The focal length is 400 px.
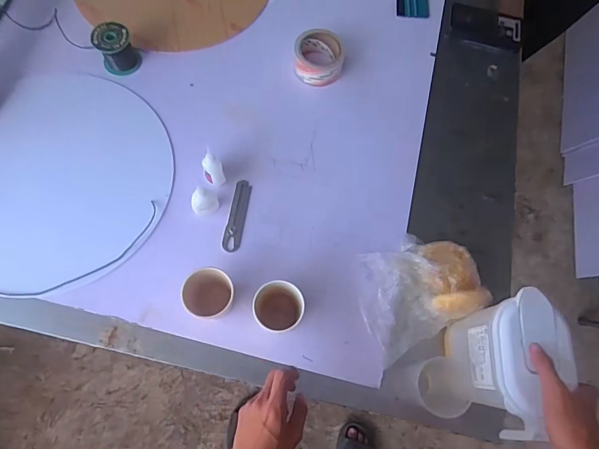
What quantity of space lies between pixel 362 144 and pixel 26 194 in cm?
62.9

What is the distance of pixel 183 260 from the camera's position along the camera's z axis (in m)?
0.680

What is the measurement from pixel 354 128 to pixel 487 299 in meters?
0.389

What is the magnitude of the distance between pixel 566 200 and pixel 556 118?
0.354 m

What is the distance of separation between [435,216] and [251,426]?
1.674 ft

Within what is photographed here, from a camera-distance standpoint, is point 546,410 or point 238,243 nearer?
point 546,410

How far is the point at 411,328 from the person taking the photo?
634mm

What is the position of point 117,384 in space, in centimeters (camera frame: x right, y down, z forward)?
(-58.7, 51.8, 130.4)

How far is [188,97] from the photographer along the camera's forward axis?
780 mm

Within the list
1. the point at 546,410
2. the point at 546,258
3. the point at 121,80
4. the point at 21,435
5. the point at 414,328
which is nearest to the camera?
the point at 546,410

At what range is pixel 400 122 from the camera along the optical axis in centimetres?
79.3

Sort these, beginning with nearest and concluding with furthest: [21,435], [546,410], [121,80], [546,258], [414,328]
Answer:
[546,410]
[414,328]
[121,80]
[21,435]
[546,258]

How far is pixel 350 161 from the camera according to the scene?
29.75 inches

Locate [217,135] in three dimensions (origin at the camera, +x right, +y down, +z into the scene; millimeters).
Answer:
(-156, -168, 764)

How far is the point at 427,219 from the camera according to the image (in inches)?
30.92

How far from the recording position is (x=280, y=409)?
475mm

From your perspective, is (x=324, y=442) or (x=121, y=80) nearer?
(x=121, y=80)

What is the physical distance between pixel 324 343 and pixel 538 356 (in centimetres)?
30.2

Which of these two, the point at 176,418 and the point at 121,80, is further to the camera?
the point at 176,418

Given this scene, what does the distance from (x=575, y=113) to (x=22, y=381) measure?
2.630m

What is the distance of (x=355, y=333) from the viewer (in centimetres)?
65.2

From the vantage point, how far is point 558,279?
4.986 feet

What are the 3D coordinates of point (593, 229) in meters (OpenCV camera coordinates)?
(1.171, 0.018, 1.608)
